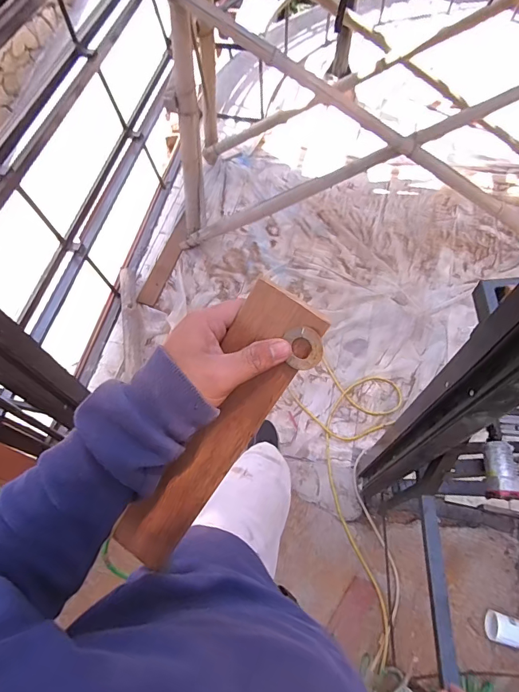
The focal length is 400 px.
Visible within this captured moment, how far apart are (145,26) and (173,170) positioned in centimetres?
70.8

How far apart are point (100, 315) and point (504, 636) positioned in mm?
1666

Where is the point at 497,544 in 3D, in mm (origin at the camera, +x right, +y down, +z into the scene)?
(691, 576, 1155)

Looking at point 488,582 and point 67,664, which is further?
point 488,582

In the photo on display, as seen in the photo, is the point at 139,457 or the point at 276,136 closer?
the point at 139,457

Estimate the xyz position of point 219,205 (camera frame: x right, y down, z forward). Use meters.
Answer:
(-0.190, -0.672, 1.900)

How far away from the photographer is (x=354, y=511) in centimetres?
122.0

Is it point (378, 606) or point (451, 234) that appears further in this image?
point (451, 234)

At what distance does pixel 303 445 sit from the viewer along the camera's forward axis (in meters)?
1.337

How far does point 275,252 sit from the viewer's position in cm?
178.2

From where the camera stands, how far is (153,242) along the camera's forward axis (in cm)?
179.5

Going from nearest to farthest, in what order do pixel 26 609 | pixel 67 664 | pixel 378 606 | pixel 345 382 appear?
pixel 67 664, pixel 26 609, pixel 378 606, pixel 345 382

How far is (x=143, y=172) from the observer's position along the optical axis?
5.980ft

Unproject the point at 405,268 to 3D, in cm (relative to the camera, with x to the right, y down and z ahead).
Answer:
(62.2, -33.1, 169.8)

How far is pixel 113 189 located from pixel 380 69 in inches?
47.26

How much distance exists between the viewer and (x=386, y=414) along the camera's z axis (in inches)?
54.69

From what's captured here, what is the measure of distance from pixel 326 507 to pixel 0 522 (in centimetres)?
108.4

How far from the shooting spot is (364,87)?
240.1 centimetres

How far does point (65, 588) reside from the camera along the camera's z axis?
0.310 metres

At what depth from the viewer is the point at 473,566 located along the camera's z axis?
1140mm

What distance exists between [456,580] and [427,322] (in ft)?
2.877

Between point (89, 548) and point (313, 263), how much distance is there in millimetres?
1597

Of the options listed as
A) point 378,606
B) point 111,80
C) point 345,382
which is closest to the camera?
point 378,606
